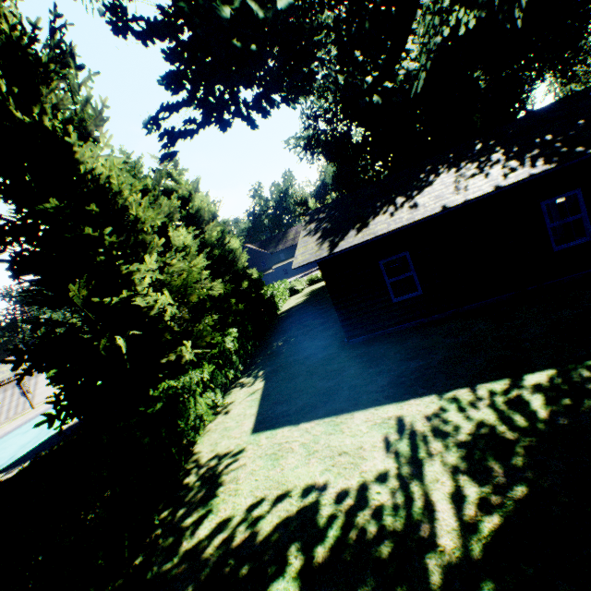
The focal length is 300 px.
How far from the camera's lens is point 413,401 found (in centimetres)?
655

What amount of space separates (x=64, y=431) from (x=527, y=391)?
65.4 feet

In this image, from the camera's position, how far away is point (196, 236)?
20.5 m

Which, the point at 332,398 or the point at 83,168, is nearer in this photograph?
the point at 332,398

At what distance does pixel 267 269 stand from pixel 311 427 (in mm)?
66815

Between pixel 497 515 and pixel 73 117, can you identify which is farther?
pixel 73 117

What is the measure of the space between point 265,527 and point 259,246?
7416cm

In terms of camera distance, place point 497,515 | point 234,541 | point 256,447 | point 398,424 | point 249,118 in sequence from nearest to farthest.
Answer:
1. point 497,515
2. point 234,541
3. point 398,424
4. point 256,447
5. point 249,118

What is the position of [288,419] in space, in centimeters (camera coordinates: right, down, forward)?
(-18, 330, 785)

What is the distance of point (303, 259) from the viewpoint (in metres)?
10.2

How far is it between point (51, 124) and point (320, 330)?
13.0 metres

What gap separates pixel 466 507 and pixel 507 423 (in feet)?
5.89

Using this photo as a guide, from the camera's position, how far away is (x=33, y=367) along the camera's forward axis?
922 centimetres

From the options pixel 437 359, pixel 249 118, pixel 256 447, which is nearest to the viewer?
pixel 256 447

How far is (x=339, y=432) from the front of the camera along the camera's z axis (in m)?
6.49

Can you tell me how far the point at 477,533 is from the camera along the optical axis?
3.58m

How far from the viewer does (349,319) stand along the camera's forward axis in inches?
440

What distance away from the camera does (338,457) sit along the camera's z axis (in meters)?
5.76

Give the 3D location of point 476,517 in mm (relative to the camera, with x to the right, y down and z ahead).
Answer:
(2306, 2823, 3756)

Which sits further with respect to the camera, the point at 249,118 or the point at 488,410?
the point at 249,118

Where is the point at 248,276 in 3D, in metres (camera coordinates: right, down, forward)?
(-3.25, -1.32, 20.56)

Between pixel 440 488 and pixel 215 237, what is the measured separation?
1916cm

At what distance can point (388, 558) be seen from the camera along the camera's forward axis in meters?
3.70
